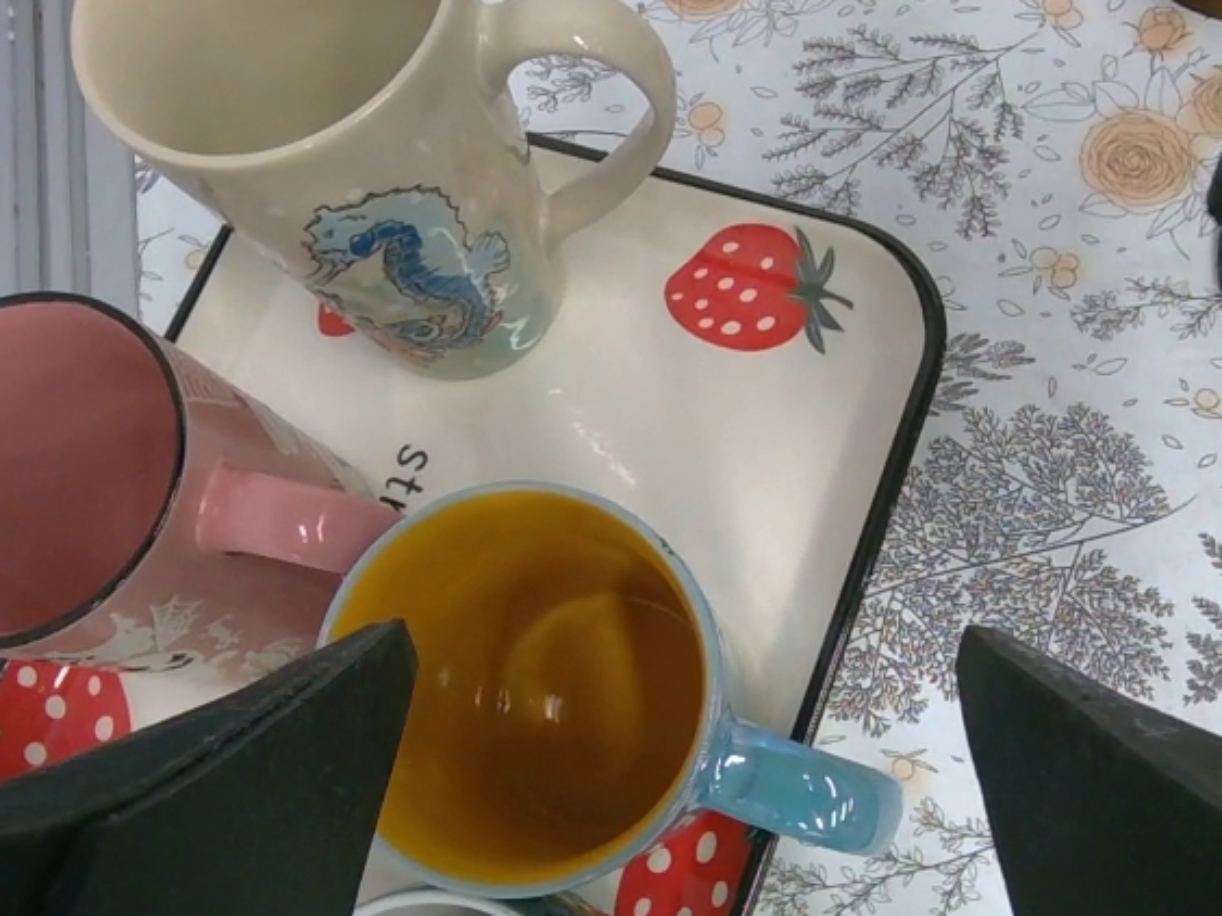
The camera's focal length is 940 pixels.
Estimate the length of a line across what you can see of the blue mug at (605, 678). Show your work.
Physical span ≈ 7.5 cm
Edge pixels: (583, 491), (628, 861)
Span in pixels = √((628 − 583)² + (861 − 491)²) = 373 px
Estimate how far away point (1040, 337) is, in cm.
31.7
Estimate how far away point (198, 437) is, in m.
0.21
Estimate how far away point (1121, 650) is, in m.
0.29
